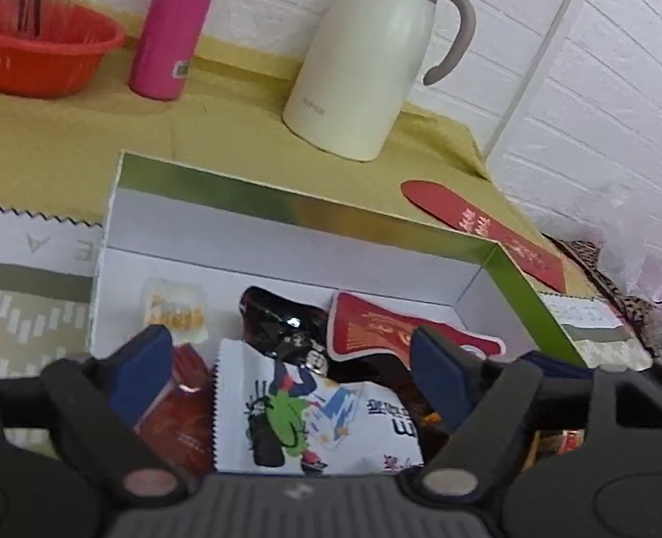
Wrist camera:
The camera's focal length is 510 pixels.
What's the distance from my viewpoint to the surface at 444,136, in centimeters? 73.3 cm.
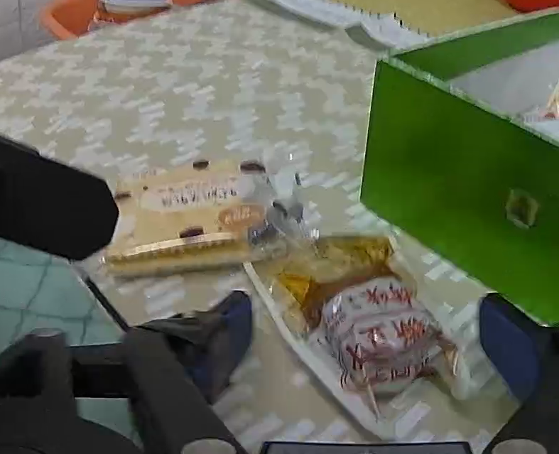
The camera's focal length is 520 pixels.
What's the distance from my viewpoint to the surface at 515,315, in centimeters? 11.1 cm.
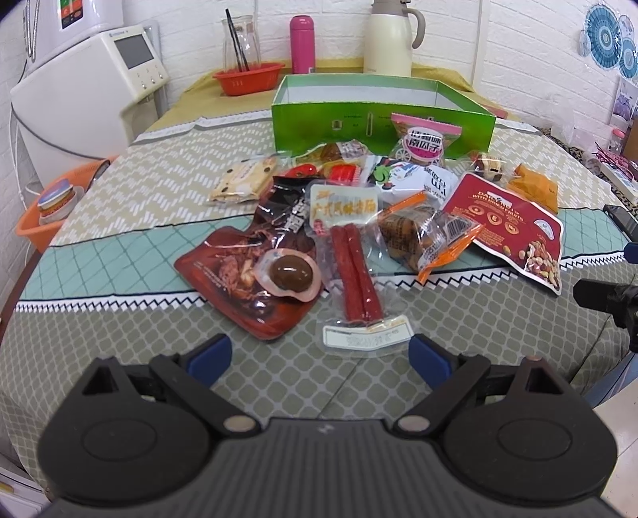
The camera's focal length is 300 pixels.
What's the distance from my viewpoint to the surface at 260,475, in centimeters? 4.3 cm.
